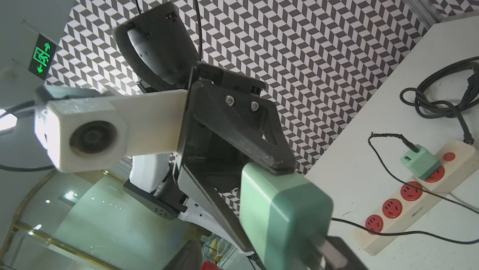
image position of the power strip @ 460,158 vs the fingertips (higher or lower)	higher
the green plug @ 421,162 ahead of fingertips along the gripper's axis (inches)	8.3
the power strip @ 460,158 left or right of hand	right
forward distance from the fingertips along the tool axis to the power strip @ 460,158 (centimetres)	20.5
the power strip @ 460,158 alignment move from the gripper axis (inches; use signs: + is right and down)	+13.3, +3.5
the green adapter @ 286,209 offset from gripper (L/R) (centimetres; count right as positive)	+1.5
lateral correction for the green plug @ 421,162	right
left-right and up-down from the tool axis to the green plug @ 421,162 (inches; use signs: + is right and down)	+11.2, +4.0
